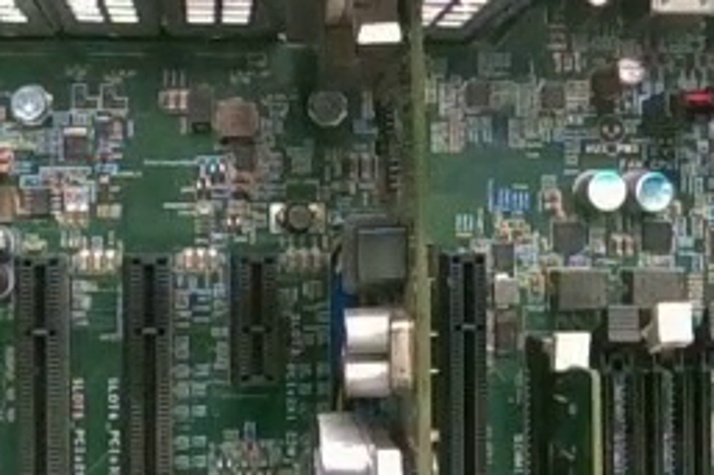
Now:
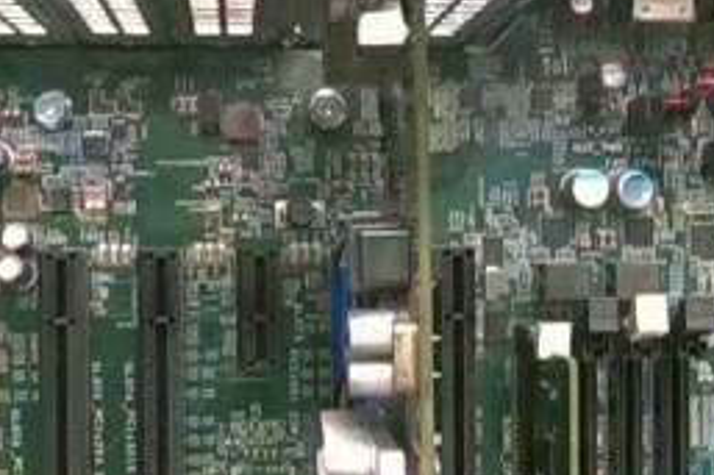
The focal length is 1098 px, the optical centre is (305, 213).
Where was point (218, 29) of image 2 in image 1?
[212, 18]
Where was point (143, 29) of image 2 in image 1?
[132, 16]
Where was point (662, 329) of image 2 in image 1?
[685, 339]
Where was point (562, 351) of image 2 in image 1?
[581, 363]
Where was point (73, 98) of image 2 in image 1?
[54, 93]
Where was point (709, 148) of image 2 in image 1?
out of view
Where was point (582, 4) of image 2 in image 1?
out of view
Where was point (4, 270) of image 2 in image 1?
out of view
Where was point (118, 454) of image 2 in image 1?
out of view
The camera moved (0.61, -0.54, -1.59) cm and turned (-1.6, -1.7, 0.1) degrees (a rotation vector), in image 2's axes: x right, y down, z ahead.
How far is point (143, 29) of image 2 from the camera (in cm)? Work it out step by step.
In image 1: (132, 16)
Lens distortion: small
With the camera's turn undone = (132, 16) rotated by (1.6, 1.7, -0.1) degrees = (164, -15)
Shift in y = -15 - 29 = -44 px
Pixels from centre = -15 - 213 = -228 px
Depth = (focal length · move down - pixels from centre · move ahead) / shift = (1098 · (-0.54) - (-228) · (-1.59)) / (-44) = (-592.92 - 362.52) / (-44) = -955.44 / (-44) = 21.7 cm
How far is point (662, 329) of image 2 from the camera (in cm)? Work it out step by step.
In image 1: (685, 339)
Lens distortion: small
With the camera's turn undone = (685, 339) rotated by (1.6, 1.7, -0.1) degrees = (721, 309)
Shift in x = 721 - 662 = 59 px
Pixels from centre = 721 - 305 = 416 px
Depth = (focal length · move right - pixels from centre · move ahead) / shift = (1098 · 0.61 - 416 · (-1.59)) / 59 = (669.78 - (-661.44)) / 59 = 1331.22 / 59 = 22.6 cm
